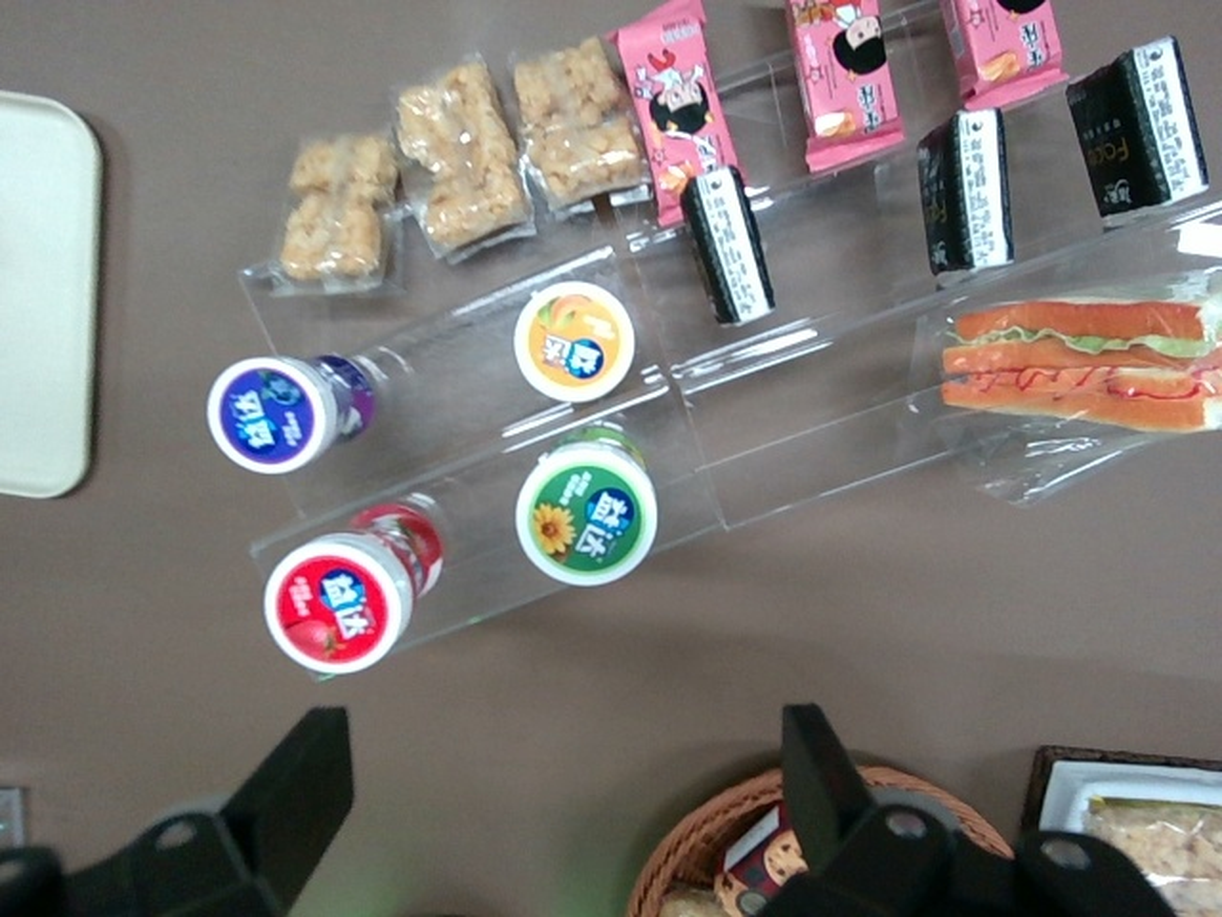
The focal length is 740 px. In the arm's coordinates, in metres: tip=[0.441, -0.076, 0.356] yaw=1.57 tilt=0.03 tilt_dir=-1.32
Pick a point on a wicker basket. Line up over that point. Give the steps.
Wicker basket: at (766, 841)
Where the gripper would land: (605, 550)
Offset right in the image ≈ 0.091 m
Offset up in the image ≈ -0.243 m
Image right, in the arm's axes = (cos(yaw), sin(yaw)) = (cos(1.57), sin(1.57)) = (0.001, 1.000)
Image up, in the arm's axes = (-sin(yaw), cos(yaw)) = (-1.000, 0.001)
Move = offset right · image right + offset up · image up = 0.091 · (0.001, 1.000) + (-0.243) · (-1.000, 0.001) = (0.243, 0.091) m
Goal = tip + move = (0.441, -0.076) + (0.243, 0.091) = (0.684, 0.015) m
Distance to move = √(0.243² + 0.091²) = 0.259 m
Lined up before moving (within 0.02 m)? 0.259 ≥ 0.02, so no
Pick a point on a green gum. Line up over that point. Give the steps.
Green gum: at (590, 509)
Where the gripper would land: (605, 550)
Offset right in the image ≈ -0.005 m
Offset up in the image ≈ 0.016 m
Image right, in the arm's axes = (cos(yaw), sin(yaw)) = (cos(1.57), sin(1.57)) = (0.001, 1.000)
Image up, in the arm's axes = (-sin(yaw), cos(yaw)) = (-1.000, 0.001)
Move = offset right · image right + offset up · image up = -0.005 · (0.001, 1.000) + 0.016 · (-1.000, 0.001) = (-0.016, -0.005) m
Goal = tip + move = (0.441, -0.076) + (-0.016, -0.005) = (0.425, -0.081) m
Distance to move = √((-0.016)² + (-0.005)²) = 0.017 m
Lined up before moving (within 0.02 m)? 0.017 < 0.02, so yes
